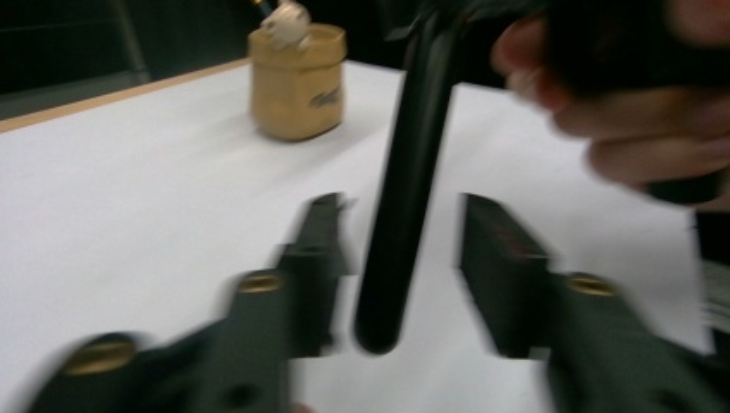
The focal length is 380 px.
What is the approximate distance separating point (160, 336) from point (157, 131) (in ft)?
0.763

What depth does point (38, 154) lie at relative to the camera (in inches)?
11.40

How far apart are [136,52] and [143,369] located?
176.3cm

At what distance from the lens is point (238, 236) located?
21.6 centimetres

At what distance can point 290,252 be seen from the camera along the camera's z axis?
7.5cm

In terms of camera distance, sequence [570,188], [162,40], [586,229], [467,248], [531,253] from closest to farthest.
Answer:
[531,253] < [467,248] < [586,229] < [570,188] < [162,40]

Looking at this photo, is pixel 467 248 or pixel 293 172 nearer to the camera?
pixel 467 248

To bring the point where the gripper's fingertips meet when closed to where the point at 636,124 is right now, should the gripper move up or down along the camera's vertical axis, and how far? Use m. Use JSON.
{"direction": "up", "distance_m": 0.036}

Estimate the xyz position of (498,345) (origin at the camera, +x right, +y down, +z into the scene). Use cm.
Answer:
(2.8, 2.9, 7.8)

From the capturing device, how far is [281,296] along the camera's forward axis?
6.7 cm

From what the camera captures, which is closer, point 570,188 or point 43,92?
point 570,188

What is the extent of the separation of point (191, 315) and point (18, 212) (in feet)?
0.507

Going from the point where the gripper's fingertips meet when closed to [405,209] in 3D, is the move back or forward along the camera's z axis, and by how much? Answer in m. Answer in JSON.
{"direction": "back", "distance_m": 0.041}

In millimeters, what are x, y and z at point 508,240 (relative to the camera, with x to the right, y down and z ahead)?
(30, 7, 78)

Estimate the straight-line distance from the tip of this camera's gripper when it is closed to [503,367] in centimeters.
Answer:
8.6

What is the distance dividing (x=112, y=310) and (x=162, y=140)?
0.189 metres

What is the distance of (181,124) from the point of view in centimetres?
34.5

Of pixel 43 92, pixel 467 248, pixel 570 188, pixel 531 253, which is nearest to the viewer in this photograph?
pixel 531 253

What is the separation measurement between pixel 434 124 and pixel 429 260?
14.0 cm

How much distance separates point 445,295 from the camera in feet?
0.606

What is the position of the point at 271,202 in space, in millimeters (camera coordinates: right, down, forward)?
(-62, -3, 244)

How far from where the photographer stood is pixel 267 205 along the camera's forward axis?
0.242 m

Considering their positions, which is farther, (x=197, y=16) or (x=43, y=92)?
(x=197, y=16)

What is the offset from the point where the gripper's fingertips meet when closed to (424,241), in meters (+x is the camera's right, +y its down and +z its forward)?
(0.024, 0.013, 0.103)

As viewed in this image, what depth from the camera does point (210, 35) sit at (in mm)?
1762

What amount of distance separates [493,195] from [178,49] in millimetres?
1828

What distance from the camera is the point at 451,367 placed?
153mm
